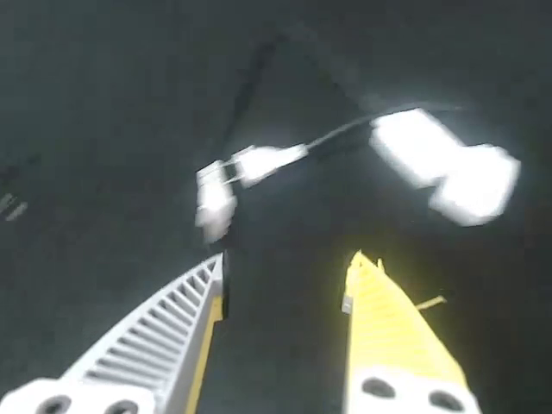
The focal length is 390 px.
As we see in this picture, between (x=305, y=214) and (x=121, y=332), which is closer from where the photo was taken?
(x=121, y=332)

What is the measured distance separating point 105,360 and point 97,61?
0.918ft

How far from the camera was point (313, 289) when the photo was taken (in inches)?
9.38

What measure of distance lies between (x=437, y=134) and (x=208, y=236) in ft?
0.530

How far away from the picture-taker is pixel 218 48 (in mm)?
307

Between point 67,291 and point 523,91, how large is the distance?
342 mm

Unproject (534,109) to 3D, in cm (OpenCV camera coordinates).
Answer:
(19.5, -6.7, 28.5)

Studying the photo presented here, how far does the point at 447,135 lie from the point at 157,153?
0.194 m

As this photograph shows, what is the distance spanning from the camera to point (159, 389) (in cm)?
7.4

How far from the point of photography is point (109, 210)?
10.17 inches

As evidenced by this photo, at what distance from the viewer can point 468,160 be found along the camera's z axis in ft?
0.813

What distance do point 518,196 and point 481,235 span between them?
4.1cm

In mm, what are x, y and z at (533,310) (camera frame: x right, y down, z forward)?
(159, 65, 233)

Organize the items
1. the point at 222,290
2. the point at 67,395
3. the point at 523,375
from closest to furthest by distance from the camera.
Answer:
the point at 67,395 → the point at 222,290 → the point at 523,375

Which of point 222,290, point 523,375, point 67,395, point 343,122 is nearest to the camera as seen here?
point 67,395

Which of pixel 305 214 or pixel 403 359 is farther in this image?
pixel 305 214

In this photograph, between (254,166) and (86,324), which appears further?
(254,166)

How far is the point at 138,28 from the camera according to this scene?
1.033ft

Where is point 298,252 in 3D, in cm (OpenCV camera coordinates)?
(2.1, 3.2, 24.7)

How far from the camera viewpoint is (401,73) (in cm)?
29.7

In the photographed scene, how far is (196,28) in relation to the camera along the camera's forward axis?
315 mm

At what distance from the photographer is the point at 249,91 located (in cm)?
29.2

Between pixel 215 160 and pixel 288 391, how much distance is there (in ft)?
0.494
